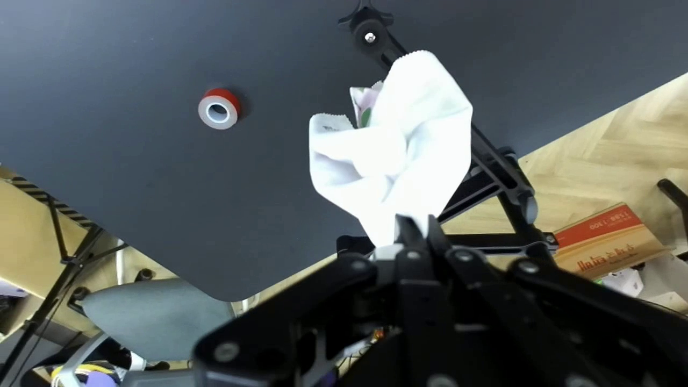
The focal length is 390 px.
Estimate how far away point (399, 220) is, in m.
0.16
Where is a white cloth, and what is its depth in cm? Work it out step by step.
Position in the image: (390, 165)
Edges: (332, 202), (470, 102)
Span in the image = sqrt((470 - 332)**2 + (202 - 102)**2) = 170 px
True span ~ 9.4 cm
Distance = focal length * true span / span in the image = 390 * 9.4 / 170 = 21.6 cm
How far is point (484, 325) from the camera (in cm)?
9.9
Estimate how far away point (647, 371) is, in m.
0.09
